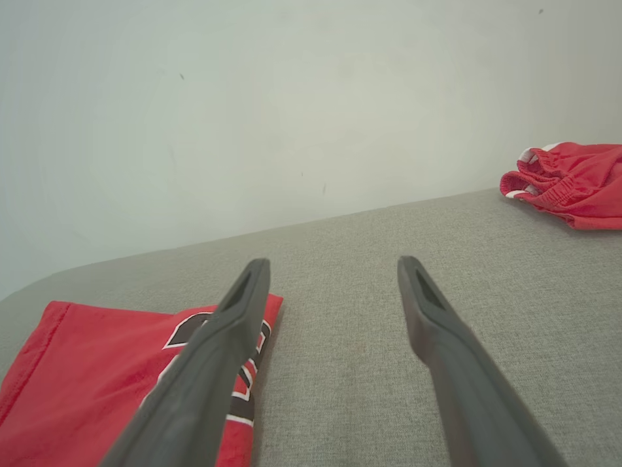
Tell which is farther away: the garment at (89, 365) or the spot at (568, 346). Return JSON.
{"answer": "garment at (89, 365)"}

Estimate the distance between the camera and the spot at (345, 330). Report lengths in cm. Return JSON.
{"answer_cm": 23.8}

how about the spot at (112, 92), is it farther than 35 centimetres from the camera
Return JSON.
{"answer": true}

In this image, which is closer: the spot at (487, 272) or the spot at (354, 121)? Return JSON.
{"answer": "spot at (487, 272)"}

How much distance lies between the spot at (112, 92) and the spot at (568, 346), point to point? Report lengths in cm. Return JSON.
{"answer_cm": 75.0}

